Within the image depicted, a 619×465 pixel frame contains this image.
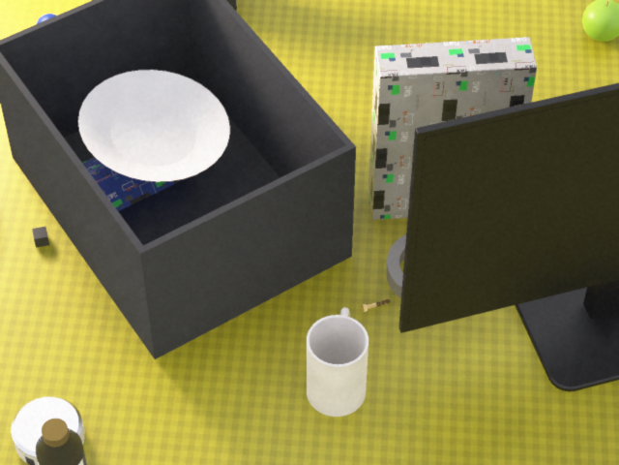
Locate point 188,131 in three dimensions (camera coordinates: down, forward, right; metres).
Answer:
(-0.133, 2.075, -0.159)

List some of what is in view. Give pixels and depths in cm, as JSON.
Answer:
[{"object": "block", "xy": [41, 236], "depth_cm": 208.8}, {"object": "bottle", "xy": [59, 445], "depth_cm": 177.7}]

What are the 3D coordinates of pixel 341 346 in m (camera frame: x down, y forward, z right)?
(0.140, 1.944, 0.040)

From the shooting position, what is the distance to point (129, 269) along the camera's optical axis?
6.229ft

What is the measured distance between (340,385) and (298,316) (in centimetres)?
17.4

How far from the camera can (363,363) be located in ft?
6.159

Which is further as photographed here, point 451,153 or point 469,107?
point 469,107

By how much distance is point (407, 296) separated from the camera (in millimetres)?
1839

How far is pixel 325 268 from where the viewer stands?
2.076m

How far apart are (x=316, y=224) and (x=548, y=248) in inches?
12.10

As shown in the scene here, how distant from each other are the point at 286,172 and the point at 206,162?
0.155 m

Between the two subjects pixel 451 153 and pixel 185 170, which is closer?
pixel 451 153

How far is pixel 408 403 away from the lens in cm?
195.2

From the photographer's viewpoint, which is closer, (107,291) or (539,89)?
(107,291)

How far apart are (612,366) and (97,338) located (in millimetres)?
651

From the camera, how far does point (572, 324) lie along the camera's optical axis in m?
2.014

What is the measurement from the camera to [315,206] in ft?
6.431

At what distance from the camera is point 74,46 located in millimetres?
2105
